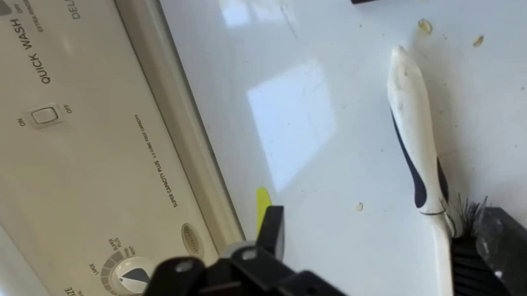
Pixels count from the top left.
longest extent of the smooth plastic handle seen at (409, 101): 12 cm
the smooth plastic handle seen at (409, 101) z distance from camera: 24 cm
